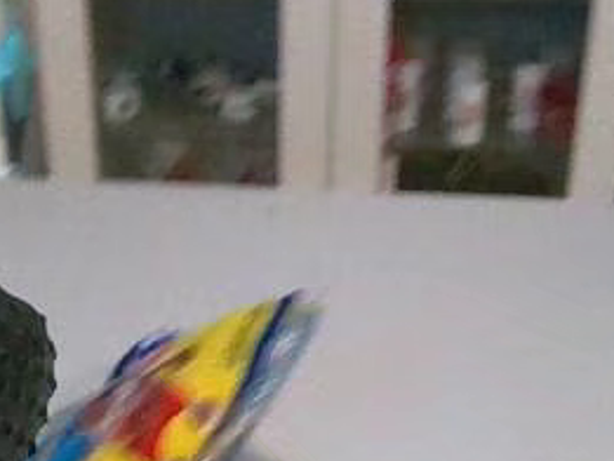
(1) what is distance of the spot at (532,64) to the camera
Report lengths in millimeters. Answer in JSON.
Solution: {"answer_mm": 1083}
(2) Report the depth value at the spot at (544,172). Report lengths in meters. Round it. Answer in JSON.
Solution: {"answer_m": 1.13}
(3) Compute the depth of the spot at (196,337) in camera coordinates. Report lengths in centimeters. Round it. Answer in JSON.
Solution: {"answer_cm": 33}
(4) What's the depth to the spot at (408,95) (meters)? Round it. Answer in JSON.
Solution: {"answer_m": 1.12}
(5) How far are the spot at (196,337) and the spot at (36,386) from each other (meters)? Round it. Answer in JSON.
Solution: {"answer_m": 0.23}
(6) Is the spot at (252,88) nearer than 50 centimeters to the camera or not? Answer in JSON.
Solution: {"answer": false}
